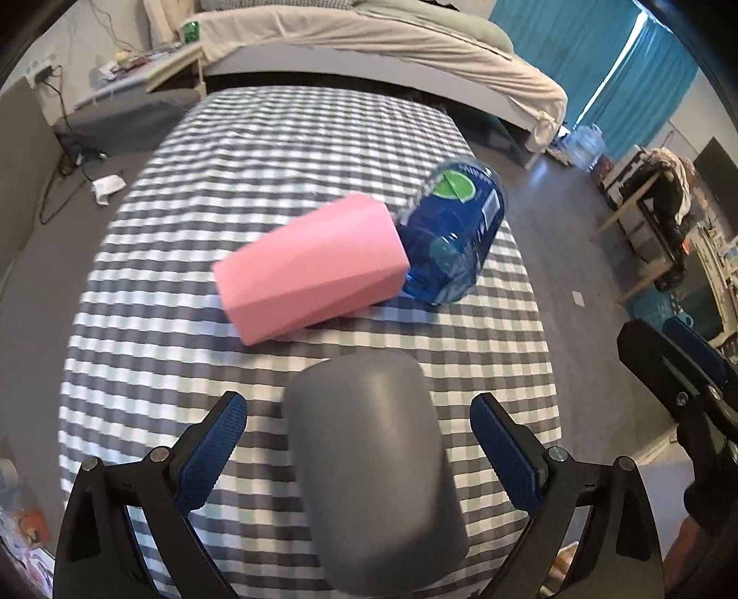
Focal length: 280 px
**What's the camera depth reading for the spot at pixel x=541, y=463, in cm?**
Around 6 cm.

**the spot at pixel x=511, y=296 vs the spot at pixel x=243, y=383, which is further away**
The spot at pixel x=511, y=296.

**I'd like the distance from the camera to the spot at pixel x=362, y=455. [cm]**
Around 10 cm.

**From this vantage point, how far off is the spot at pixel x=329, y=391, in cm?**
Around 11 cm.

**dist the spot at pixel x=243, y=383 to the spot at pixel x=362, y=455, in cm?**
Around 9 cm.

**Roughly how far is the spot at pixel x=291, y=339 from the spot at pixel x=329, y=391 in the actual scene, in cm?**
Around 8 cm.

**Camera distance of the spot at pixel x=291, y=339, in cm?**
Around 17 cm.

